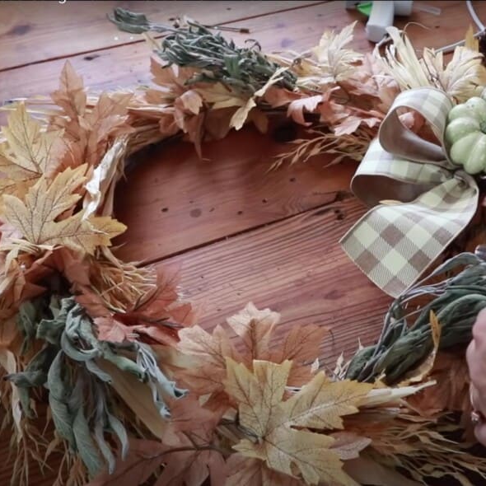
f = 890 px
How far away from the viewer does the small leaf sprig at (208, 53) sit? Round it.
Approx. 0.83 metres

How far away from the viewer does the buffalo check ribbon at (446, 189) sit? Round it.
Approx. 0.76 metres

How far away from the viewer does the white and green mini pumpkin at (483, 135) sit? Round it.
Approx. 0.75 metres

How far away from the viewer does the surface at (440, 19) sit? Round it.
Approx. 1.01 metres

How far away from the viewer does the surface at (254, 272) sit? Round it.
Approx. 0.76 metres

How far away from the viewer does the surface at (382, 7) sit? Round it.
Approx. 0.98 metres

